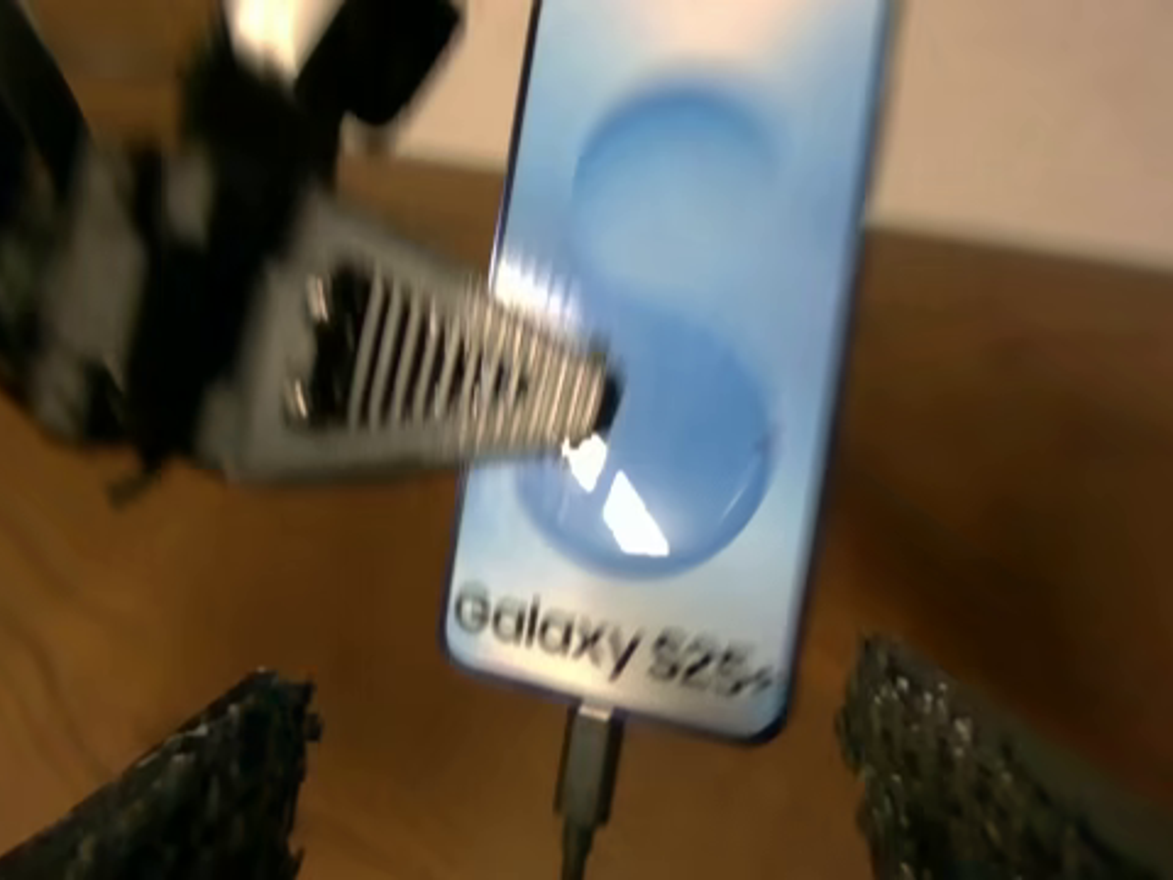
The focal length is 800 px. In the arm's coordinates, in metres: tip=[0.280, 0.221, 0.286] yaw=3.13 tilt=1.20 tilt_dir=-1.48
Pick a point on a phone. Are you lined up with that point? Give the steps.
Phone: pixel (680, 223)
Spot straight below the gripper: below the image
Error right in the image ~ 0.027 m
Error up in the image ~ 0.086 m
Image right, in the arm's axes = (cos(yaw), sin(yaw)) = (cos(3.13), sin(3.13)) = (-1.000, 0.012)
Image up, in the arm's axes = (-sin(yaw), cos(yaw)) = (-0.012, -1.000)
Move = error right * image right + error up * image up = 0.027 * (-1.000, 0.012) + 0.086 * (-0.012, -1.000) = (-0.028, -0.086) m
New position = tip + move = (0.280, 0.221) + (-0.028, -0.086) = (0.252, 0.135) m
Distance to move = sqrt((-0.028)**2 + (-0.086)**2) = 0.090 m
Lined up (within 0.02 m)? 0.090 >= 0.02, so no
